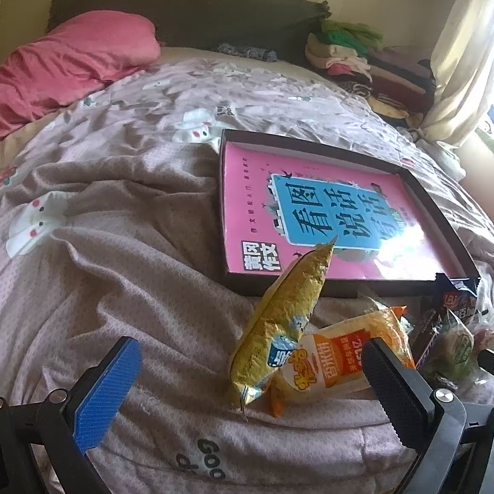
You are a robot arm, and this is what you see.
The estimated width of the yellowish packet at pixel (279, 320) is three centimetres.
